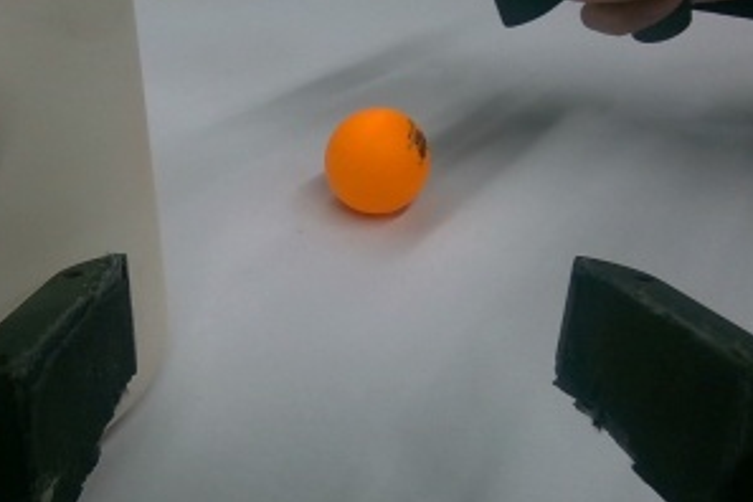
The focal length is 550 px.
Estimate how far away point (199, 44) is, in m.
0.372
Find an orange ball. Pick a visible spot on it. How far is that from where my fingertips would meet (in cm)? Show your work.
Where the fingertips would meet: at (346, 287), depth ≈ 11.4 cm
Orange ball: at (376, 150), depth ≈ 20.1 cm
Ahead = object depth - fingertip depth = 20.1 - 11.4 = 8.7 cm
Right of the fingertips ≈ 1.8 cm
Down from the fingertips ≈ -4.4 cm
Straight-line distance = √(ahead² + right² + down²) = √(8.7² + 1.8² + (-4.4)²) = 9.9 cm
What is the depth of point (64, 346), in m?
0.066
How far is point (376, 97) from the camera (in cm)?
31.5
